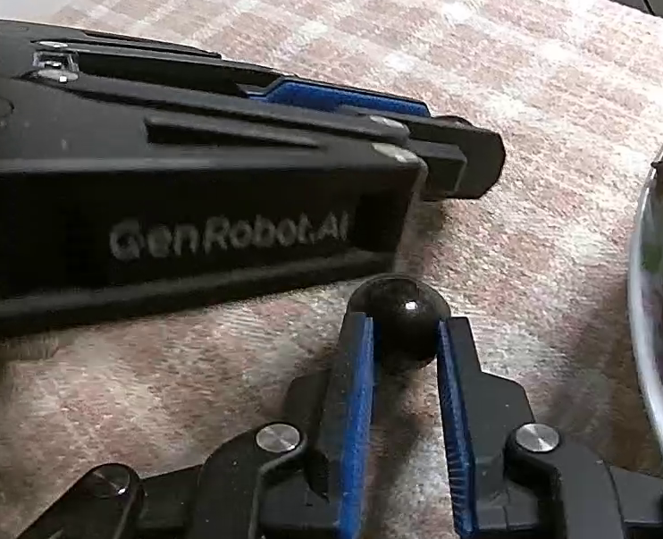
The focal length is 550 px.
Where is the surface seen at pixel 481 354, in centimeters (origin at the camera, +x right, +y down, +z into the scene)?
(3.9, 2.3, 14.2)

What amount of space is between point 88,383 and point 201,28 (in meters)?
0.180

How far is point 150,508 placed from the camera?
75mm

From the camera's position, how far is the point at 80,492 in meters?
0.073

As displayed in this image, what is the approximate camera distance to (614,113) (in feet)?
0.569

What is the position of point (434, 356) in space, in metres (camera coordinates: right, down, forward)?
(0.024, 0.021, 0.131)

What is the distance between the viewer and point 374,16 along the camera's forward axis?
228 mm

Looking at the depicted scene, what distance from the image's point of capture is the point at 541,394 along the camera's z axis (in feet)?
0.433

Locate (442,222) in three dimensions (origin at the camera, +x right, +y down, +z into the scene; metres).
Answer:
(0.034, -0.014, 0.166)

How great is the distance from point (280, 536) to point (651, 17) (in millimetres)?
249

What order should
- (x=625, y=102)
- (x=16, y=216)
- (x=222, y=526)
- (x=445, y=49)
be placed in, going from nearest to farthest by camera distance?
(x=16, y=216), (x=222, y=526), (x=625, y=102), (x=445, y=49)

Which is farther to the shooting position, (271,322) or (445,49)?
(445,49)

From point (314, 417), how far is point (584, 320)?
0.086 metres

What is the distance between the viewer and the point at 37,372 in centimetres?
16.4

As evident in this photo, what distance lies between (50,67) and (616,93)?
18.6 centimetres

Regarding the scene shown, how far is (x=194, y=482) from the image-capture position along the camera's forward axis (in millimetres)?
81

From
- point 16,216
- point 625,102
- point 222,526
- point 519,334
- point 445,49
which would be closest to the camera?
point 16,216

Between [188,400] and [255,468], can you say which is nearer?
[255,468]

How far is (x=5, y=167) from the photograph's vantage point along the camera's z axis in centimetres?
4.4

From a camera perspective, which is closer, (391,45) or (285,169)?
(285,169)

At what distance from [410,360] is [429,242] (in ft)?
0.151

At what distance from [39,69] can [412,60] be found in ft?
0.531

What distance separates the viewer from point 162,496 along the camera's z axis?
77mm
